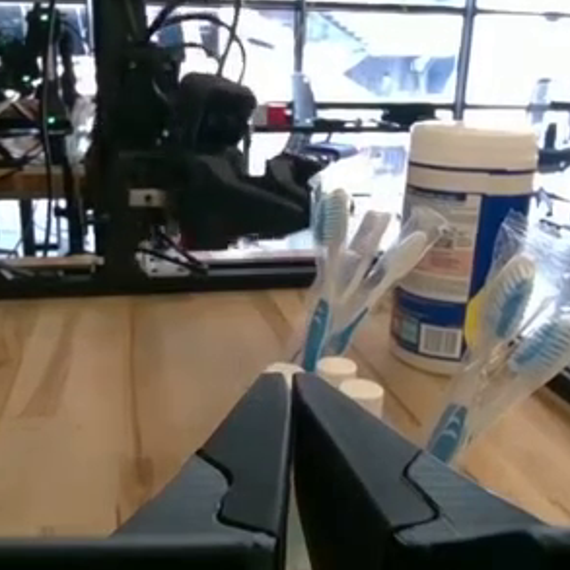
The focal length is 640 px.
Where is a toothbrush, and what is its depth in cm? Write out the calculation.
Position in the image: (401, 257)
Endpoints: (325, 348), (421, 233)
Size in pixels = sqrt((421 - 325)^2 + (348 - 233)^2) = 150 px
Real size ≈ 8.6 cm
Distance from the camera = focal length * real size / size in pixels = 640 * 8.6 / 150 = 36.7 cm
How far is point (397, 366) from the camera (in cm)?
58.0
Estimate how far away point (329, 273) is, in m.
0.360
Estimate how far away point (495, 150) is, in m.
0.512
